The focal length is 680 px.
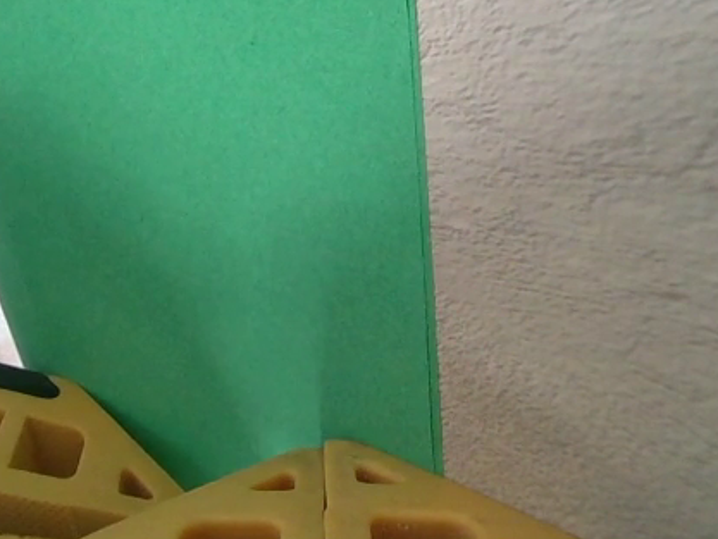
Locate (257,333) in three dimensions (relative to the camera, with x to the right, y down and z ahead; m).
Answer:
(-0.014, 0.009, 0.093)

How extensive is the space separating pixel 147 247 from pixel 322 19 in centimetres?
5.1

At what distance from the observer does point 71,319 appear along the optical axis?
0.398ft

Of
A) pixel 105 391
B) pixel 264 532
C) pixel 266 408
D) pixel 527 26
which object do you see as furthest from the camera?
pixel 105 391

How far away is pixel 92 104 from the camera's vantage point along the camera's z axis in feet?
0.308

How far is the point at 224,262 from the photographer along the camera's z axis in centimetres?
9.2

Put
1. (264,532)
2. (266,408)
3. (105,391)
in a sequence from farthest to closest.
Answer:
(105,391)
(266,408)
(264,532)

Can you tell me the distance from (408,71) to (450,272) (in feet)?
0.064

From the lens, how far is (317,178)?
74 mm

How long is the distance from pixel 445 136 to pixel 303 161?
0.020 meters

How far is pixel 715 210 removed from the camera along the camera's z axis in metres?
0.046

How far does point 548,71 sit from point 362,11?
0.020m

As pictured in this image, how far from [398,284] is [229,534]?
3.2 cm

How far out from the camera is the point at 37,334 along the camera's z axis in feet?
0.424

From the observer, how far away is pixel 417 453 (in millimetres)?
80

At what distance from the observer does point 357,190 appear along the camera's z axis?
2.77 inches

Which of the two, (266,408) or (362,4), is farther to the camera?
(266,408)

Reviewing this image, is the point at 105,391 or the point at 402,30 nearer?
the point at 402,30

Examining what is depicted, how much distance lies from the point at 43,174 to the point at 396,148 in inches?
2.73

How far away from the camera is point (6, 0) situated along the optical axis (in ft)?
0.302

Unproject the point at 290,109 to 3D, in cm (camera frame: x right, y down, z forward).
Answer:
(-0.7, -1.7, 7.2)

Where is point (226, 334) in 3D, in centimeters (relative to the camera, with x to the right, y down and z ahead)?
(-1.9, 0.9, 9.8)

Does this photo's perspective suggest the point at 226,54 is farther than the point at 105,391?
No
